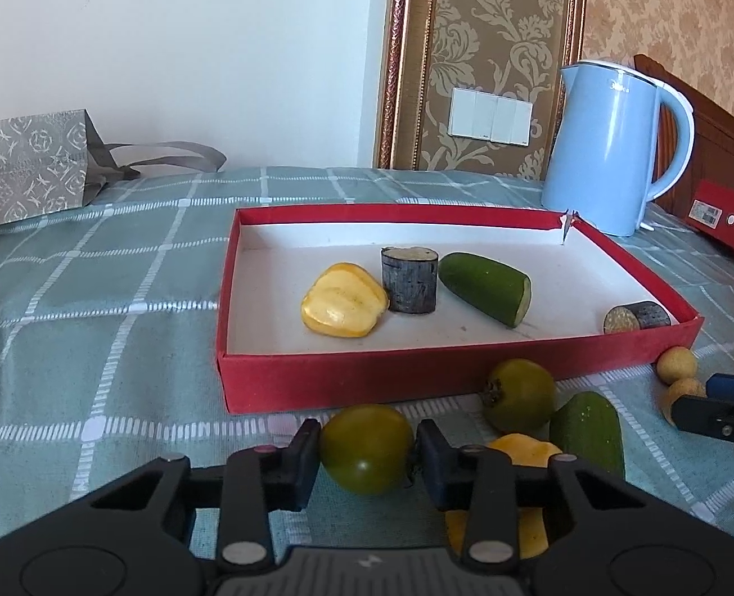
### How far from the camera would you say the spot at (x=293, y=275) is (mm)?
Roughly 296 mm.

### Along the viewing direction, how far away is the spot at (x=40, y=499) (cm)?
That's 12 cm.

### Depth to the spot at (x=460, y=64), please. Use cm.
Looks like 66 cm.

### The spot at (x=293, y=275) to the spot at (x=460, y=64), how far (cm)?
Just about 59 cm.

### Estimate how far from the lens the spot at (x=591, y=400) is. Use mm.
Close to 161 mm.

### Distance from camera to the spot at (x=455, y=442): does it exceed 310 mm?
no

